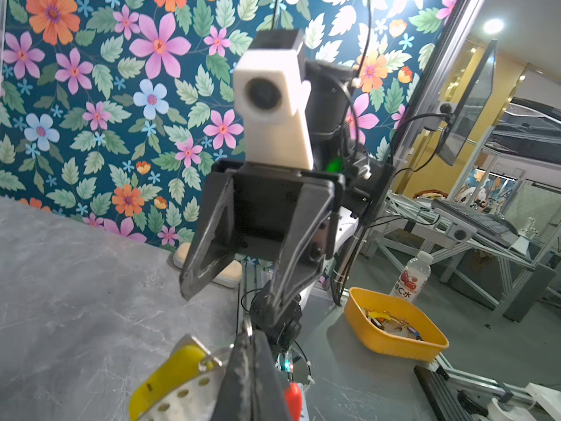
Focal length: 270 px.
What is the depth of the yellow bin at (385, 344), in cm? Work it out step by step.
Real size ≈ 25.6 cm
Opposite edges: (345, 314), (447, 339)
Size in the image = √((447 - 345)² + (339 - 314)²) = 105 px
Depth = focal length · real size / size in the image = 270 · 25.6 / 105 = 65.8 cm
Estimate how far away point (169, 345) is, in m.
0.471
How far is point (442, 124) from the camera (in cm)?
63.3
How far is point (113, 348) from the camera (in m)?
0.432
